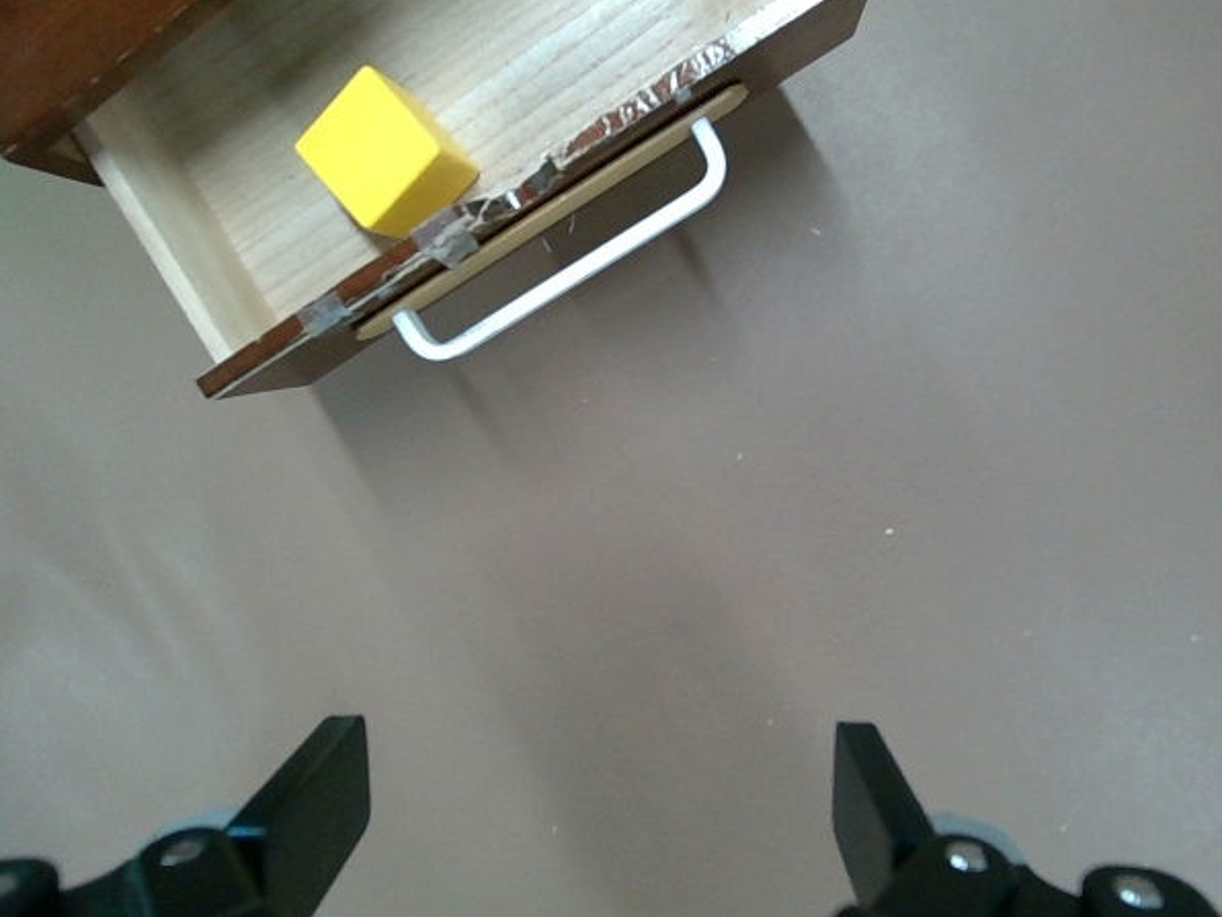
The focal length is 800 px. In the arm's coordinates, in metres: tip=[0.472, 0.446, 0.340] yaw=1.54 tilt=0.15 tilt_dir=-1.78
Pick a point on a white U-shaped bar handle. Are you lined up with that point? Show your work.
White U-shaped bar handle: at (677, 212)
Where the gripper would land: (717, 496)
Gap right in the picture ≈ -0.006 m
Gap up in the picture ≈ 0.147 m
Picture right, in the arm's axes = (cos(yaw), sin(yaw)) = (cos(1.54), sin(1.54)) = (0.031, 1.000)
Picture up, in the arm's axes = (-sin(yaw), cos(yaw)) = (-1.000, 0.031)
Move = gap right × picture right + gap up × picture up = -0.006 × (0.031, 1.000) + 0.147 × (-1.000, 0.031) = (-0.147, -0.001) m
New position = tip + move = (0.472, 0.446) + (-0.147, -0.001) = (0.325, 0.445) m
Distance to move = √((-0.147)² + (-0.001)²) = 0.147 m
Lined up (within 0.02 m)? 0.147 ≥ 0.02, so no
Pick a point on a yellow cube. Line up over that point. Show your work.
Yellow cube: at (376, 146)
Where the gripper would land: (717, 496)
Gap right in the picture ≈ -0.132 m
Gap up in the picture ≈ 0.176 m
Picture right, in the arm's axes = (cos(yaw), sin(yaw)) = (cos(1.54), sin(1.54)) = (0.031, 1.000)
Picture up, in the arm's axes = (-sin(yaw), cos(yaw)) = (-1.000, 0.031)
Move = gap right × picture right + gap up × picture up = -0.132 × (0.031, 1.000) + 0.176 × (-1.000, 0.031) = (-0.180, -0.127) m
New position = tip + move = (0.472, 0.446) + (-0.180, -0.127) = (0.292, 0.319) m
Distance to move = √((-0.180)² + (-0.127)²) = 0.220 m
Already lined up (within 0.02 m)? 0.220 ≥ 0.02, so no
